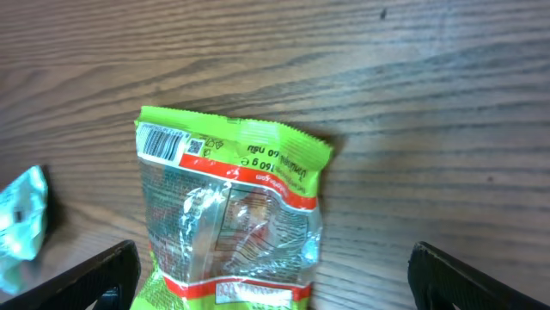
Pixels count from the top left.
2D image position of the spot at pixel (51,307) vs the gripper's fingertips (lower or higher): Lower.
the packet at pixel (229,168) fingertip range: 7.3 cm.
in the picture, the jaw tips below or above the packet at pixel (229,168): Below.
